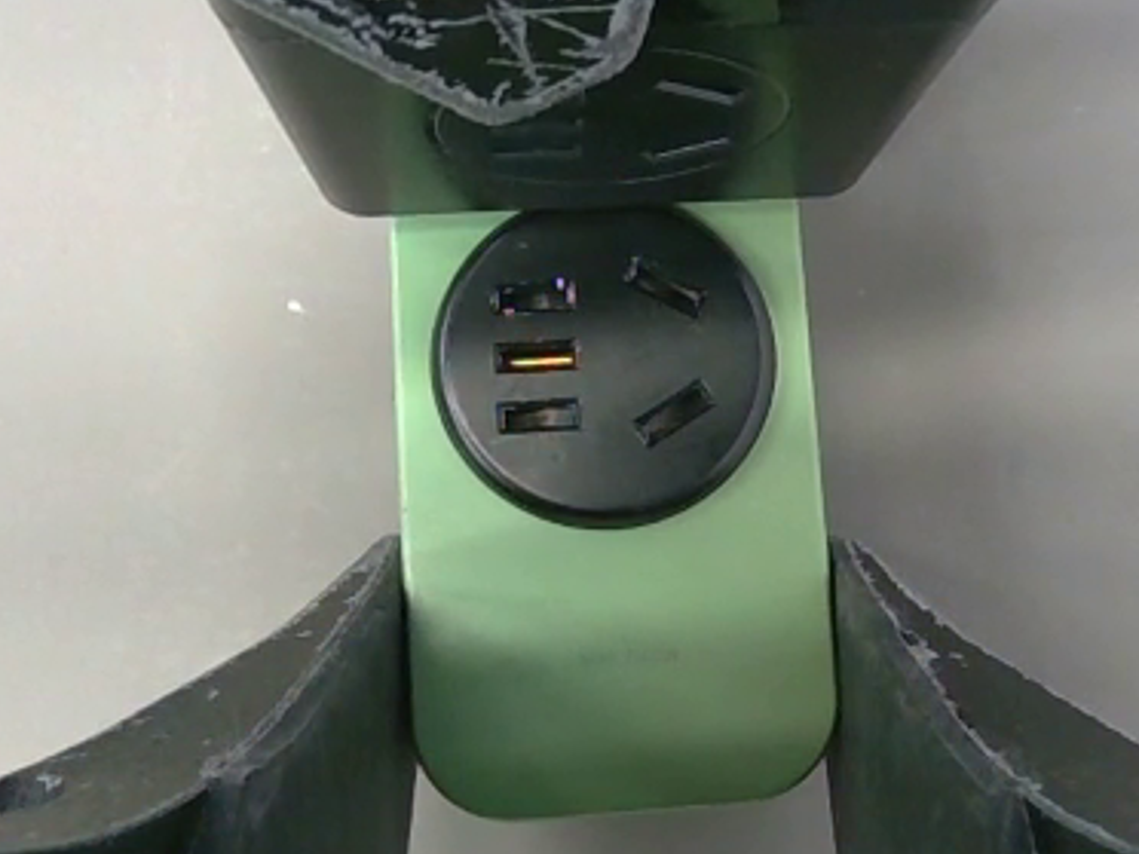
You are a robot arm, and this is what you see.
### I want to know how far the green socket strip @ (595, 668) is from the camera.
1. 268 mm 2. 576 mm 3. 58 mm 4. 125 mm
4. 125 mm

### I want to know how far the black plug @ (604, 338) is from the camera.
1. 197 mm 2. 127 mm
2. 127 mm

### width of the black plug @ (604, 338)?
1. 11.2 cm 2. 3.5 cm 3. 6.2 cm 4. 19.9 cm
2. 3.5 cm

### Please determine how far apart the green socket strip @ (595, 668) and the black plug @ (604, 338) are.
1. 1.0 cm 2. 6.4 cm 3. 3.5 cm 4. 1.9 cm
3. 3.5 cm

